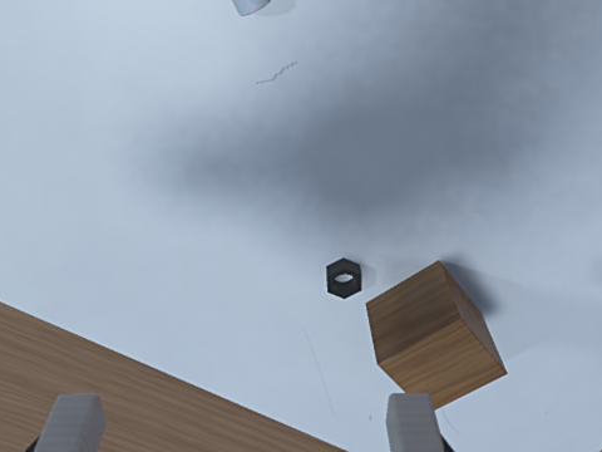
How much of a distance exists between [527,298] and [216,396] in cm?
13.9

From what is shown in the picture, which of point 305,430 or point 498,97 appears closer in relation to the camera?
point 498,97

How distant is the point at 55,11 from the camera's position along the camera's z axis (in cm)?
17.0

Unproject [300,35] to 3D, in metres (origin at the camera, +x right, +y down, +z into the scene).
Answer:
(0.000, -0.057, 0.176)

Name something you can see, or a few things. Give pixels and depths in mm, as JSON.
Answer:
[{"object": "nut", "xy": [344, 286], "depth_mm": 225}, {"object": "cube", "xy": [433, 337], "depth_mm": 199}]

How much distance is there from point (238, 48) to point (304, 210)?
0.200 feet

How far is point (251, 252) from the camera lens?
0.718ft

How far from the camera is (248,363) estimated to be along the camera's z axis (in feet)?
0.820

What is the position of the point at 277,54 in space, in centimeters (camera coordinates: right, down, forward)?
(-0.7, -5.2, 17.9)

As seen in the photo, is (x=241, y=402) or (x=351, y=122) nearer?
(x=351, y=122)

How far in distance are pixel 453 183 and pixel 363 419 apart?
0.126 m

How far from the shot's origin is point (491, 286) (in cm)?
23.2

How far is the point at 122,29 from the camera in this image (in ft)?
0.570

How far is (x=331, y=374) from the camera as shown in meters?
0.255

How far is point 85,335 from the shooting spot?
9.39 inches

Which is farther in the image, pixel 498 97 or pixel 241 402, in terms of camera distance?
pixel 241 402

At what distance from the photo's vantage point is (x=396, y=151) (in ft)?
0.650

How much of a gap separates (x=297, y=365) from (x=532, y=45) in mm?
153
